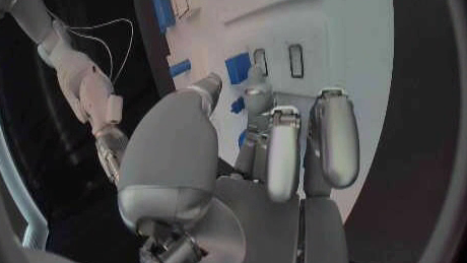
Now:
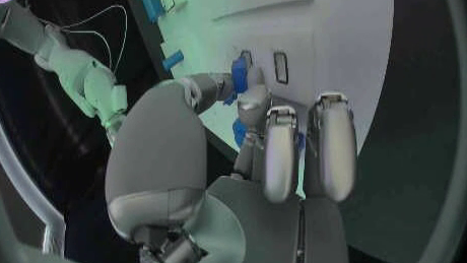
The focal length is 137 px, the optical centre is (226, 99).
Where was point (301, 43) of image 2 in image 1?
[314, 33]
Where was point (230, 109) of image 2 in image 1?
[238, 118]
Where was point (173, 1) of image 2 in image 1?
[187, 5]
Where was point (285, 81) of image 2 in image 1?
[300, 75]
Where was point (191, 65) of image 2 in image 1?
[198, 74]
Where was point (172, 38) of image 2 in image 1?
[180, 48]
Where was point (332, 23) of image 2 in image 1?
[341, 13]
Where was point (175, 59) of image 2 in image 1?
[181, 69]
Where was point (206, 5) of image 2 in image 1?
[221, 8]
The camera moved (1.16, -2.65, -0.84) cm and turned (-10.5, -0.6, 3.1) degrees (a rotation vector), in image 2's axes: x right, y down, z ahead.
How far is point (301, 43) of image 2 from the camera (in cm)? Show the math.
Match in image 1: (314, 33)
Lens distortion: too large to triangulate
Estimated depth ≈ 8.5 cm
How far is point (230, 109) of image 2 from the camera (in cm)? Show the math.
Match in image 1: (238, 118)
Lens distortion: small
Without the rotation = (238, 118) rotated by (10.5, 0.6, -3.1) degrees = (240, 92)
Parallax in y = 92 − 109 = -17 px
Pixels from centre = 92 − 99 = -7 px
Depth = (focal length × move down − pixels from centre × move ahead) / parallax = (137 × (-2.65) − (-7) × (-0.84)) / (-17) = (-363.05 − 5.88) / (-17) = -368.93 / (-17) = 21.7 cm
